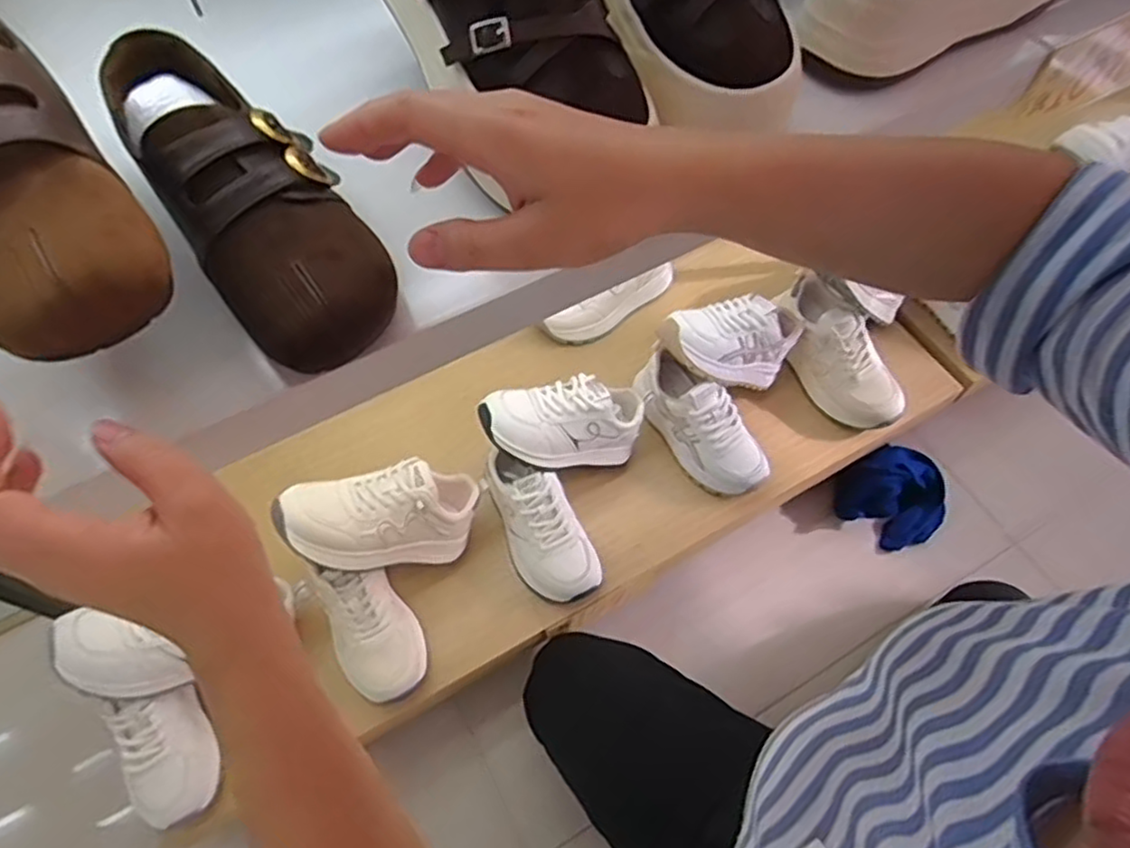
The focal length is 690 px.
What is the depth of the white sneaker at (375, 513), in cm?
80.2
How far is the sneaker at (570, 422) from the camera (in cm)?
87.7
